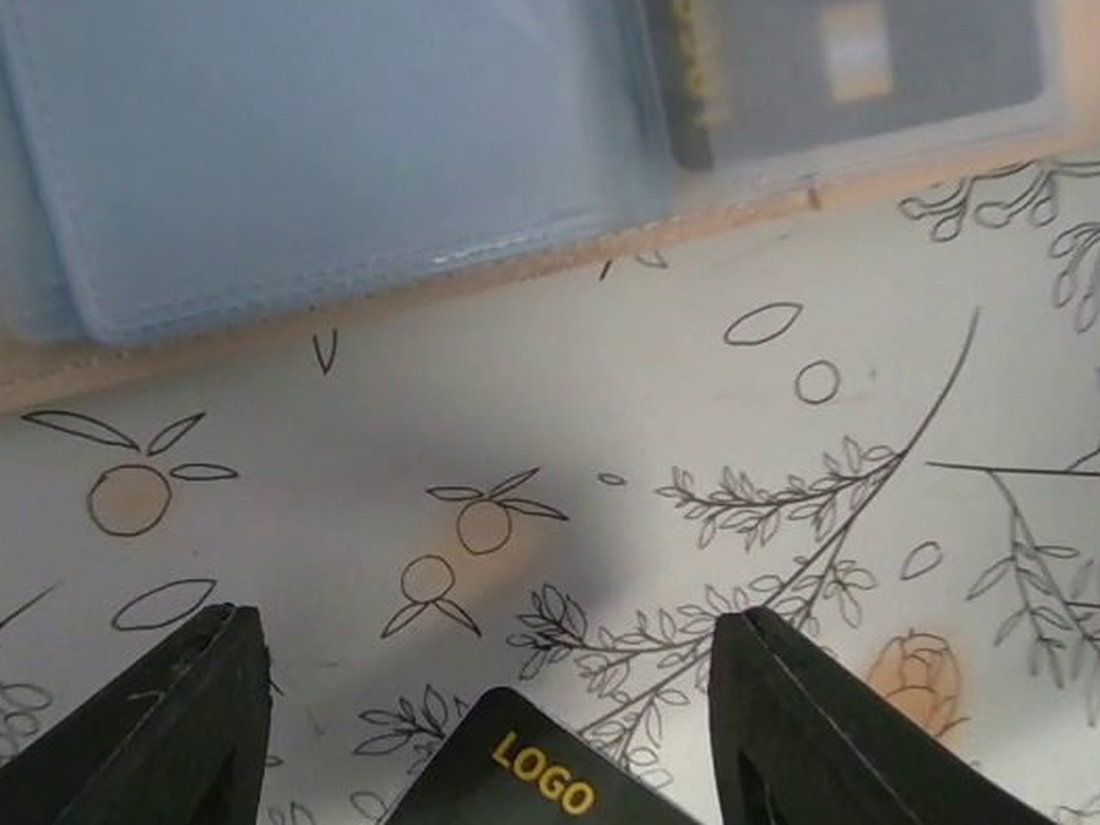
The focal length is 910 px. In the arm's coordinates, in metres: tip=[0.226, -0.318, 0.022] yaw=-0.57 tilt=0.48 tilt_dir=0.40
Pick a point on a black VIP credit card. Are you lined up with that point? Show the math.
Black VIP credit card: pixel (513, 781)
Where the gripper would land: (462, 613)
Gap right in the image ~ 0.007 m
Gap up in the image ~ -0.022 m
Image right, in the arm's axes = (cos(yaw), sin(yaw)) = (cos(-0.57), sin(-0.57)) = (0.842, -0.540)
Image up, in the arm's axes = (-sin(yaw), cos(yaw)) = (0.540, 0.842)
Move = gap right * image right + gap up * image up = 0.007 * (0.842, -0.540) + (-0.022) * (0.540, 0.842) = (-0.006, -0.022) m
Goal = tip + move = (0.226, -0.318) + (-0.006, -0.022) = (0.220, -0.340) m
Length of the move = sqrt((-0.006)**2 + (-0.022)**2) = 0.023 m
Lined up (within 0.02 m)? 0.023 >= 0.02, so no
